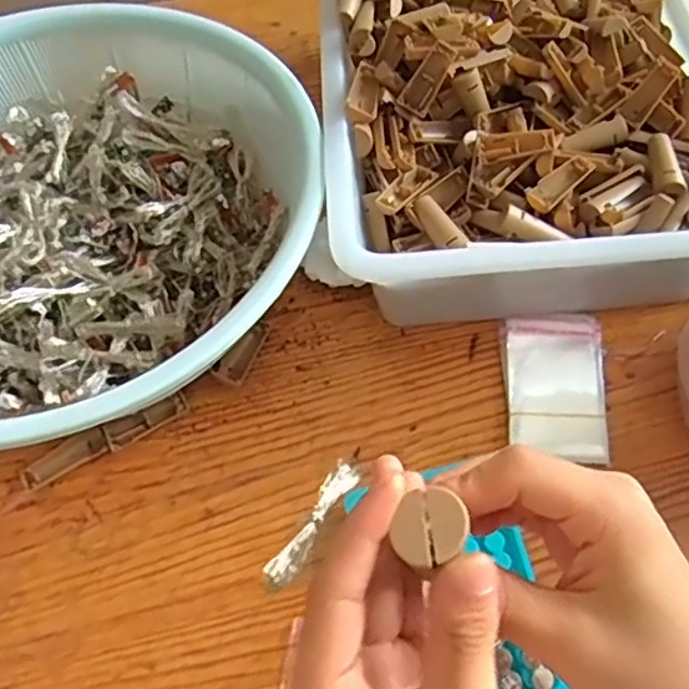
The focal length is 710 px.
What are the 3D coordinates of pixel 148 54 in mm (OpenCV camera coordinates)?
(-147, -221, 539)

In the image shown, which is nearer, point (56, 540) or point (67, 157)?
point (56, 540)

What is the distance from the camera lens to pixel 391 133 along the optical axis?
45.6cm

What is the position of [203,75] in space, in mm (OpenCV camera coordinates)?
(-106, -205, 534)

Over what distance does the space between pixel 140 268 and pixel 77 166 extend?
10.4 centimetres

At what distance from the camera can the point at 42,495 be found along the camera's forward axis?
1.570 feet

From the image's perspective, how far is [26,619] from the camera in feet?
1.468

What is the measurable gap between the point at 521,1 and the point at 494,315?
26.1 centimetres

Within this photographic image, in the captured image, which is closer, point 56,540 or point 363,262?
point 363,262

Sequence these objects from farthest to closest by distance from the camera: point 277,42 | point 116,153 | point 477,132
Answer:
point 277,42, point 116,153, point 477,132

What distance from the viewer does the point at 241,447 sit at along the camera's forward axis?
48.1cm

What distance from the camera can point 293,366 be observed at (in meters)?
0.502

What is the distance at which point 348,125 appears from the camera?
1.484 ft

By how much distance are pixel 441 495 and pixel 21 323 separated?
13.48 inches

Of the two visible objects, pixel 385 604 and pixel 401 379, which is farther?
pixel 401 379

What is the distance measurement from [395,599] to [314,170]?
277 millimetres

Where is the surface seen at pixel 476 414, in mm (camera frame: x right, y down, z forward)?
(89, 45, 476)

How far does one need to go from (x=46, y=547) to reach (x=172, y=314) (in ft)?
0.494

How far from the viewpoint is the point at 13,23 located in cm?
52.3

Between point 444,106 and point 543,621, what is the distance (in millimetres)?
360

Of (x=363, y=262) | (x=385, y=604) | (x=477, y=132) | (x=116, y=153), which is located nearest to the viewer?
(x=385, y=604)

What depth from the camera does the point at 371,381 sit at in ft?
1.615

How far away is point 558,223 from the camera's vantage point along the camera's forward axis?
0.435 meters
